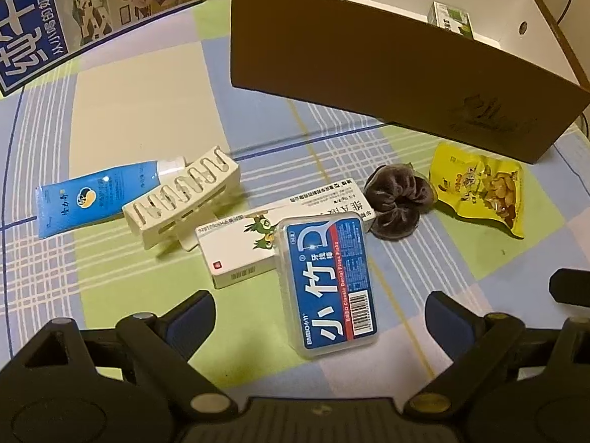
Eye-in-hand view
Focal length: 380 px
front-most of the yellow snack packet near 483,187, the white slotted holder near 181,195:
The white slotted holder
front-most of the blue dental floss box near 332,282, the open brown box near 380,71:
The blue dental floss box
front-most of the dark velvet scrunchie near 398,199, the white carton near 250,246:
The white carton
the blue tube near 89,198 distance from lens:
0.263 meters
the blue dental floss box near 332,282 breadth:
0.052 meters
real length of the blue dental floss box near 332,282:
0.084 meters
